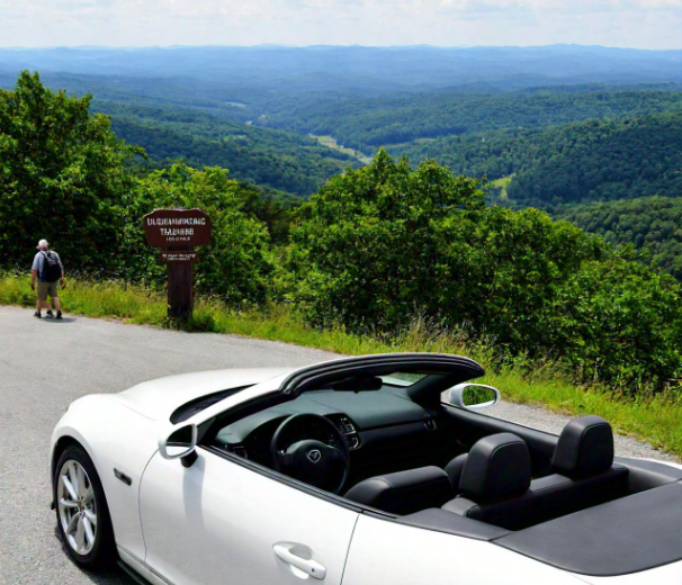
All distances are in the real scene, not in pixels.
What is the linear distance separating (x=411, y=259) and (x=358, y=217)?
8.84 feet

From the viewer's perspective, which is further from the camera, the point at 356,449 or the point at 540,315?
the point at 540,315

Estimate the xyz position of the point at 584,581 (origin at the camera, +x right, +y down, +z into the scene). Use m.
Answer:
(0.69, 0.81, 1.99)

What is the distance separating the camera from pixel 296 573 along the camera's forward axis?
252 centimetres

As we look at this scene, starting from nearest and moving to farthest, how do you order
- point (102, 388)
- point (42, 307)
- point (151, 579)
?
point (151, 579) < point (102, 388) < point (42, 307)

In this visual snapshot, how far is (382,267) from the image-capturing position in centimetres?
2038

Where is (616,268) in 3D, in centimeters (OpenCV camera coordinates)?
(1141, -100, 2919)

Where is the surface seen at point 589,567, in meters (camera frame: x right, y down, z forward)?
(0.73, 0.81, 2.06)

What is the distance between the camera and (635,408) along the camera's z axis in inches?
298

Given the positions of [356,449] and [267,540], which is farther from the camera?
[356,449]

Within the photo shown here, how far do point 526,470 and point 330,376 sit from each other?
0.98 metres

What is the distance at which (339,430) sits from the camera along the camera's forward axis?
3650 mm

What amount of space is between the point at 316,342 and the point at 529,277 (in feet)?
40.9

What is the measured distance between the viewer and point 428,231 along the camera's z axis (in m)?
20.8

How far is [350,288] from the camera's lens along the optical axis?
2028 centimetres

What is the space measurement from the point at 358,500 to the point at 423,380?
1.50m

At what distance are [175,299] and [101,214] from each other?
13.3 meters

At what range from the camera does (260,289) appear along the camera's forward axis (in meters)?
28.1

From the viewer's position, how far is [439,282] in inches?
808

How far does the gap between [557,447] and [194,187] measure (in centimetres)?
2801

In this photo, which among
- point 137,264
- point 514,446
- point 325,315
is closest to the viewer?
point 514,446

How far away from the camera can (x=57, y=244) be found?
904 inches

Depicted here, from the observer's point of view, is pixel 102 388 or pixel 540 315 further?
pixel 540 315
